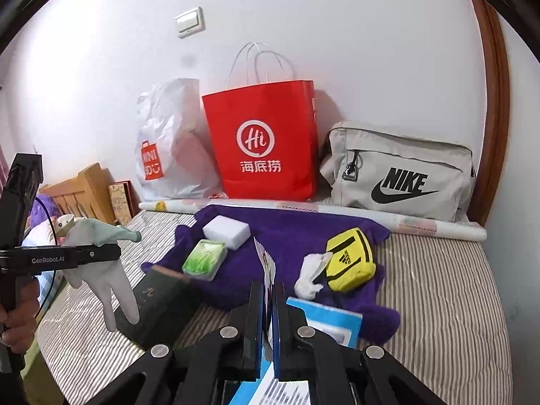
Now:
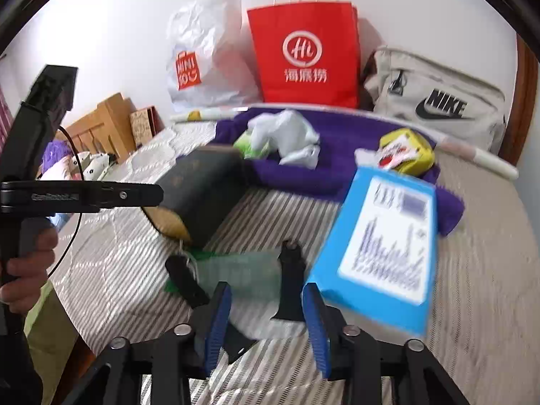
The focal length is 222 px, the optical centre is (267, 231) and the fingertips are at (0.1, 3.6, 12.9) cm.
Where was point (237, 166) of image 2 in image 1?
[185, 292]
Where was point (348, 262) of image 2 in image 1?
[254, 403]
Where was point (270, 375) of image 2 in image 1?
out of view
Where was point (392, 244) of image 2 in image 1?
[294, 390]
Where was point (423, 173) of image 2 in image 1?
[363, 284]
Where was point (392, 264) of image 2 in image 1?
out of view
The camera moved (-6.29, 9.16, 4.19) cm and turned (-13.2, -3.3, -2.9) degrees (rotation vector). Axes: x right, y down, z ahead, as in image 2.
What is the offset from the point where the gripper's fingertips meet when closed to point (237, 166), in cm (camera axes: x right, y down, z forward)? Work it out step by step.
In image 1: (185, 292)
Lens distortion: too large to triangulate
Depth ~ 25.8 cm
Right of the camera ~ -3.6 cm
Down from the camera ~ -7.9 cm
From the fingertips = (right, down, depth) - fingertips = (-3.6, -7.9, 25.8) - (0.1, 3.6, 12.9) = (-3.7, -11.5, 12.9) cm
Would closing now pinch that exact spot? no
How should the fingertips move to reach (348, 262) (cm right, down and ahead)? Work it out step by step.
In image 1: (254, 403)
Lens distortion: too large to triangulate
Depth ~ 14.3 cm
Right of the camera ~ 5.6 cm
Down from the camera ~ 2.1 cm
From the fingertips = (right, down, depth) - fingertips = (5.6, 2.1, 14.3) - (0.1, 3.6, 12.9) = (5.5, -1.5, 1.4) cm
Would closing now pinch that exact spot? no
